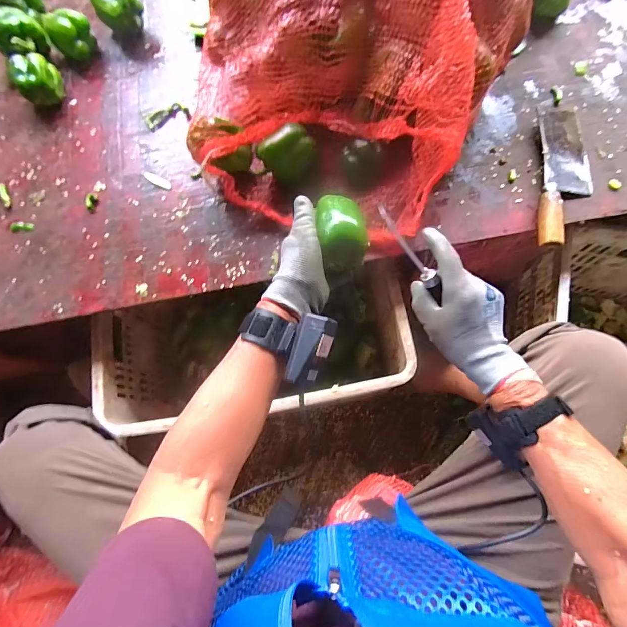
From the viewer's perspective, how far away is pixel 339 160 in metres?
0.59

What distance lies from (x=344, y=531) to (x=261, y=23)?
0.61m

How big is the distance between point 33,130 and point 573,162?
0.89 meters

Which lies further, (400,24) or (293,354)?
(400,24)

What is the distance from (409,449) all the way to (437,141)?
59.1 cm

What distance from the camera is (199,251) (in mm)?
592

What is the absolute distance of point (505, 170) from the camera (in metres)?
0.58

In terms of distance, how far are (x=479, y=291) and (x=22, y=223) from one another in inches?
27.46

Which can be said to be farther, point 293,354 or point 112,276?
point 112,276

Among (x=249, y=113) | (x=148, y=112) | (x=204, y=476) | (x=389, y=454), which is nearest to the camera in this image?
(x=204, y=476)

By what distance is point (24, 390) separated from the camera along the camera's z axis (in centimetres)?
88.2

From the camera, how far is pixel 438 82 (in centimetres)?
44.7

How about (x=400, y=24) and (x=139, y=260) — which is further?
(x=139, y=260)

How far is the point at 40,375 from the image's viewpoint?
899 mm

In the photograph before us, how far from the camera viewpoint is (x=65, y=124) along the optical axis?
2.241 feet

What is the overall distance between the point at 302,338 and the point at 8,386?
84.1cm

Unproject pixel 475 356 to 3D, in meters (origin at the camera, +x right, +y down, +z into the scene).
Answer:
(0.169, 0.046, 0.374)

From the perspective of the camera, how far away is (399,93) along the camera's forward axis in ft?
1.56

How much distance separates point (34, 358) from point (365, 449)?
77.0 centimetres

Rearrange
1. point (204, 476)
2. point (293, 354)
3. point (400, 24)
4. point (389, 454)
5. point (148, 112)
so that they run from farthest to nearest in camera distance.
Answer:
point (389, 454), point (148, 112), point (400, 24), point (293, 354), point (204, 476)

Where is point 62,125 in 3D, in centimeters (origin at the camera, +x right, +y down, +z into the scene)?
(-42.8, -32.0, 68.1)

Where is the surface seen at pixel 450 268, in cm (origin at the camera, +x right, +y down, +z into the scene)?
(13.8, -4.4, 36.6)

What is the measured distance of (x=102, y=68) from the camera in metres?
0.72
